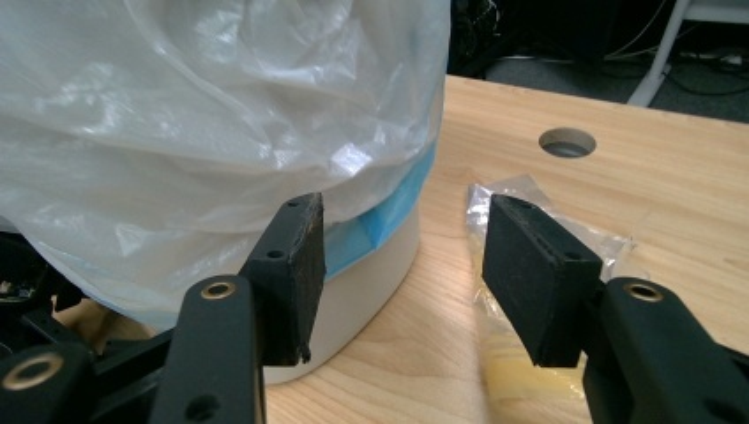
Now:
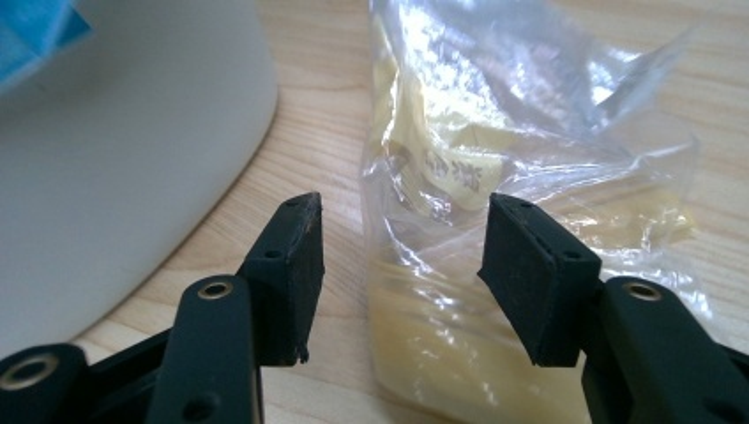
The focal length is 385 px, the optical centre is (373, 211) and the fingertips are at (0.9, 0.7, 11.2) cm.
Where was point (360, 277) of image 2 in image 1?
[474, 355]
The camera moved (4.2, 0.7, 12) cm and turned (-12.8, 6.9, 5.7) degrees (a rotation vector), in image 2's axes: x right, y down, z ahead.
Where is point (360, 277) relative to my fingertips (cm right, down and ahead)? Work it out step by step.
Match in image 1: (474, 355)
Lens distortion: small
With the camera's turn undone = (474, 355) rotated by (12.8, -6.9, -5.7) degrees = (430, 253)
Disparity in x = 430 − 360 = 70 px
Pixels from centre = 430 − 373 = 57 px
Depth = (focal length × move right − pixels from centre × move ahead) / disparity = (385 × 4.2 − 57 × 12) / 70 = (1617 − 684) / 70 = 933 / 70 = 13.3 cm
Right of the camera = (x − centre x) × depth / focal length = (360 − 373) × 13.3 / 385 = -0.4 cm
Down from the camera = (y − centre y) × depth / focal length = (277 − 211) × 13.3 / 385 = 2.3 cm
From the fingertips = (right, down, depth) − fingertips = (-0.4, 2.3, 13.3) − (0.9, 0.7, 11.2) = (-1.3, 1.6, 2.1) cm
Is that point where the fingertips would close? no
